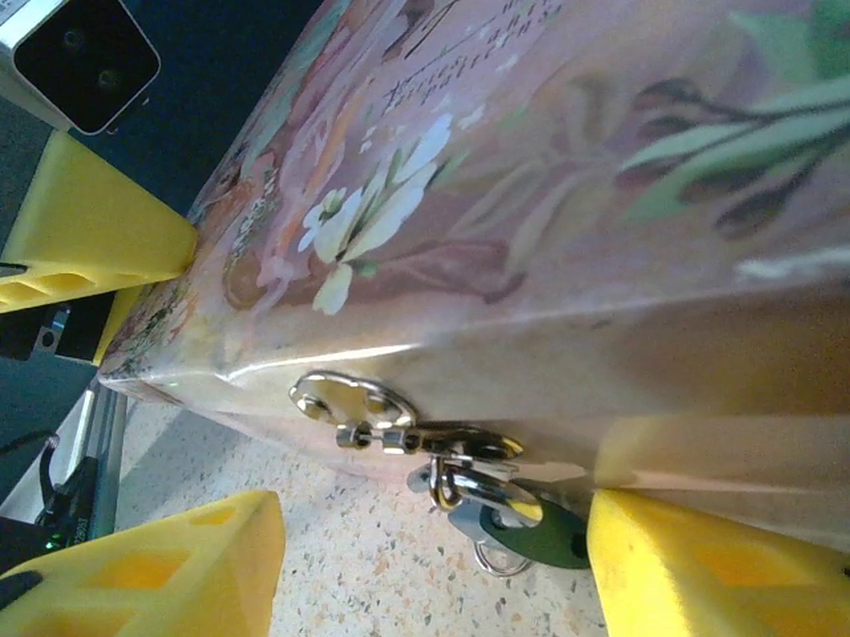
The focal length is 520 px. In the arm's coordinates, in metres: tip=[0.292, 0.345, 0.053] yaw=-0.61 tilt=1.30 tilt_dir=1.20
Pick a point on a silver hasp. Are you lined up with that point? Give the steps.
Silver hasp: pixel (348, 398)
Going straight down, the gripper lands at: (492, 544)
Gap right in the image ≈ 0.015 m, ignoring height (the point only appears left of the landing spot because of the viewpoint)
Gap up in the image ≈ 0.002 m
Image right, in the arm's axes = (cos(yaw), sin(yaw)) = (cos(-0.61), sin(-0.61)) = (0.820, -0.573)
Image up, in the arm's axes = (-sin(yaw), cos(yaw)) = (0.573, 0.820)
Move = gap right × image right + gap up × image up = 0.015 × (0.820, -0.573) + 0.002 × (0.573, 0.820) = (0.013, -0.007) m
Goal = tip + move = (0.292, 0.345) + (0.013, -0.007) = (0.305, 0.338) m
Length of the move = √(0.013² + (-0.007)²) = 0.015 m
Lined up (within 0.02 m)? 0.015 < 0.02, so yes
